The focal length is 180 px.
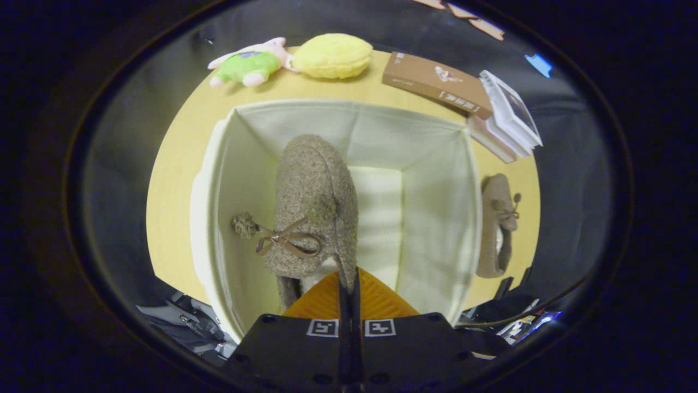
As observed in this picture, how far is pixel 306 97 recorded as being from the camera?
283mm

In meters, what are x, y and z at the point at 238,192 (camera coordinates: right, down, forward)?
(-0.111, -0.012, 0.147)

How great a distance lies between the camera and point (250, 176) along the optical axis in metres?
0.168

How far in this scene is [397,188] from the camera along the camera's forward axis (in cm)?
27.9

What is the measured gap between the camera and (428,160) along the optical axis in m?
0.198

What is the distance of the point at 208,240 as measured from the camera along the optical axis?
0.339ft

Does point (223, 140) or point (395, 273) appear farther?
point (395, 273)

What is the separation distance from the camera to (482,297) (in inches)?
12.42

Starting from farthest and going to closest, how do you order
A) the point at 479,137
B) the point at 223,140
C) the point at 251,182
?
the point at 479,137 > the point at 251,182 > the point at 223,140

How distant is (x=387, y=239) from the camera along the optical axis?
0.902 feet

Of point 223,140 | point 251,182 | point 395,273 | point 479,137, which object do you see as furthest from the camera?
point 479,137

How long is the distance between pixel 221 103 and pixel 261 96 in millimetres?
112

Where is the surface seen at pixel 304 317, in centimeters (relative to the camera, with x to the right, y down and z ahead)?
(-2.5, 6.8, 7.2)

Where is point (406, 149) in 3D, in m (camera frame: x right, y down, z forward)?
(0.063, -0.072, 0.196)

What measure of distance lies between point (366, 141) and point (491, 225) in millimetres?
277

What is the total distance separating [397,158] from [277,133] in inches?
6.02

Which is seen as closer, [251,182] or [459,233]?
[459,233]

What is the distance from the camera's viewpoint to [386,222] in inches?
10.86

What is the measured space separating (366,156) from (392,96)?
21.0cm

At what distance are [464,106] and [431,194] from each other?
0.304 meters

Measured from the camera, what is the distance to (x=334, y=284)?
112 mm

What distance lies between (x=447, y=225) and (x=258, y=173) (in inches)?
8.50

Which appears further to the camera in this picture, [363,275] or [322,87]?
[322,87]
